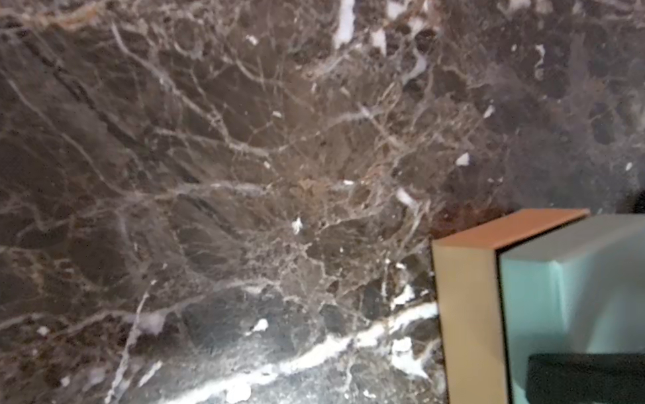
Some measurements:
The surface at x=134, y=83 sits 11.5cm from the camera.
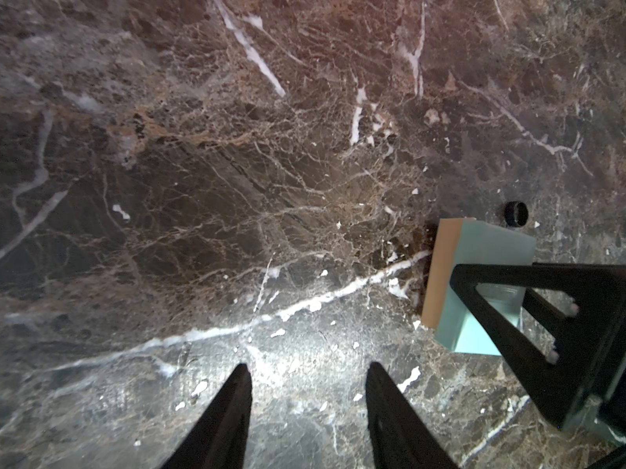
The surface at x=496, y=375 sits 24.6cm from the camera.
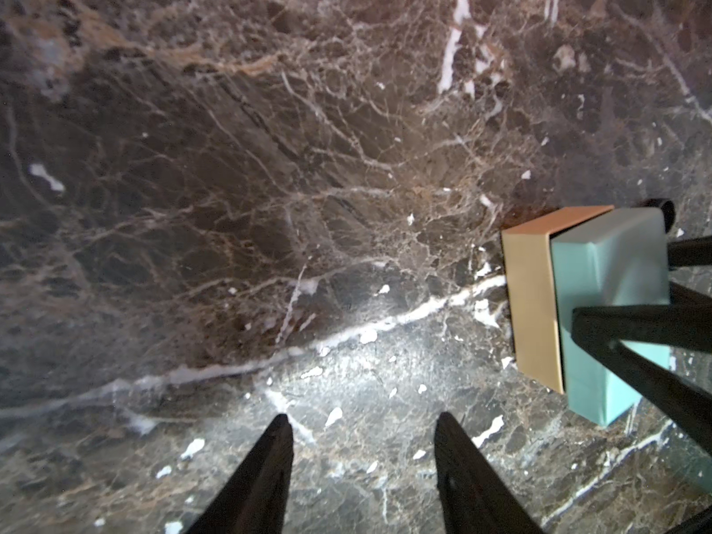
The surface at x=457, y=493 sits 7.6cm from the camera.
